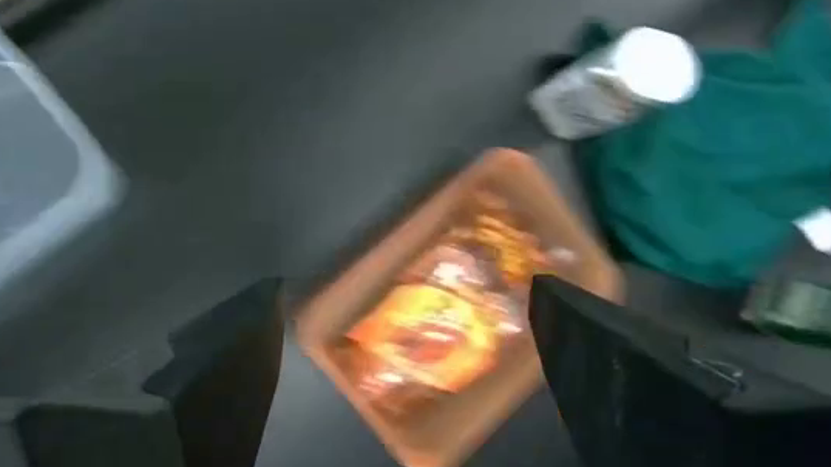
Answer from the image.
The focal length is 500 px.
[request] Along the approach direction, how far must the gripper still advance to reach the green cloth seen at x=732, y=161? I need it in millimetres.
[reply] 283 mm in the pointing direction.
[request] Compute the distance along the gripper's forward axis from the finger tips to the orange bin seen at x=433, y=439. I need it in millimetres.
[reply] 158 mm from the fingertips.
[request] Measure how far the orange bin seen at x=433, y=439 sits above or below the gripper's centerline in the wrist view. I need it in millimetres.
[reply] Approximately 199 mm down.
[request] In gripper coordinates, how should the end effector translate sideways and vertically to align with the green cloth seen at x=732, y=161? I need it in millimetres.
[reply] Go 278 mm right and 44 mm down.
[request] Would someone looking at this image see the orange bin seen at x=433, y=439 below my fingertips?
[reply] Yes.
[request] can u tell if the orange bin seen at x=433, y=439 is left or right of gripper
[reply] For the orange bin seen at x=433, y=439, it's right.
